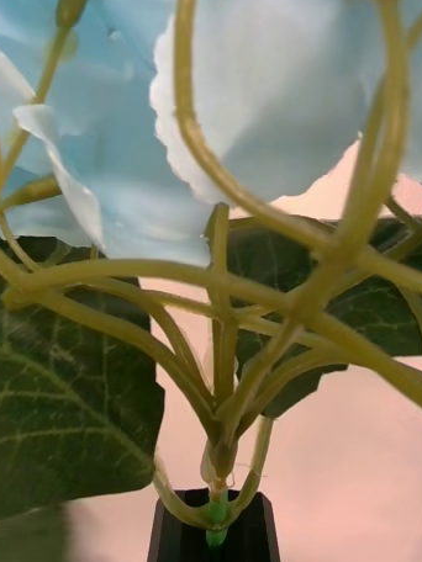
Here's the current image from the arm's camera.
Estimate how far from the lens the spot at (339, 407) is.
Answer:
0.224 meters
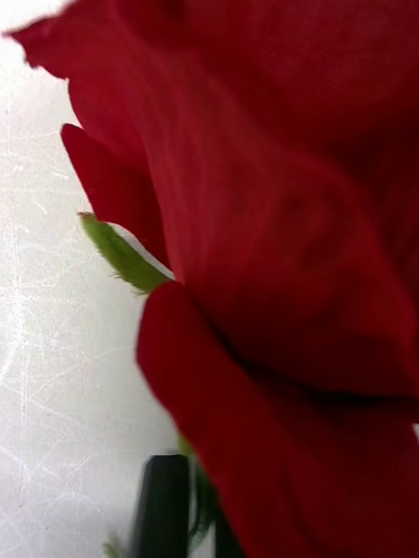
Estimate how far from the lens the spot at (40, 185) is.
Answer:
0.093 meters
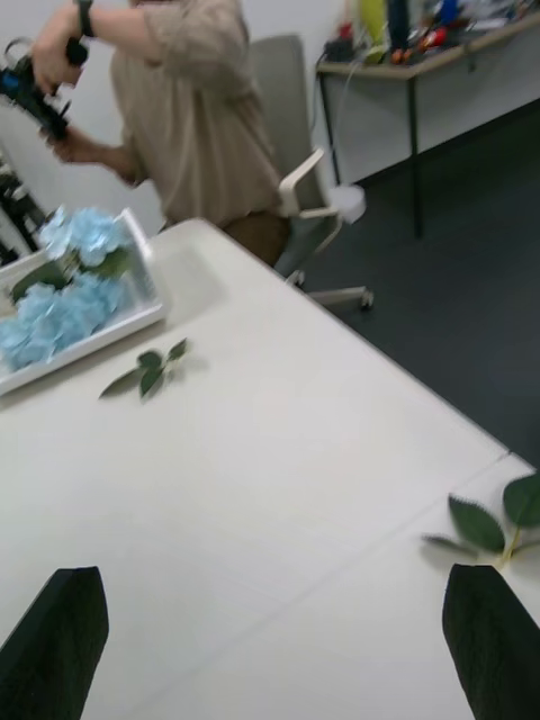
Estimate how far from the lens the spot at (162, 249) is.
Answer:
0.987 meters
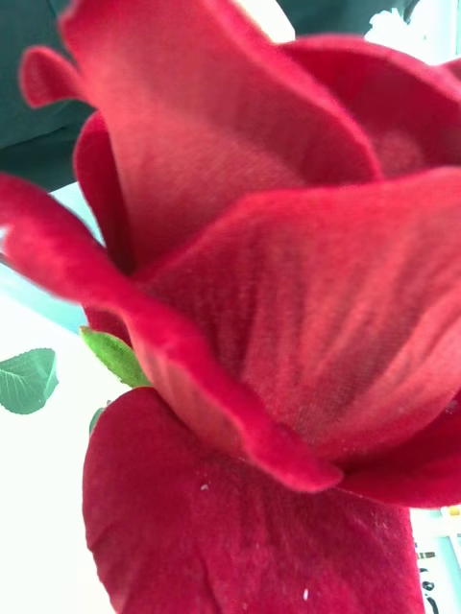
Estimate how far from the lens the spot at (41, 520) is.
Answer:
0.452 meters
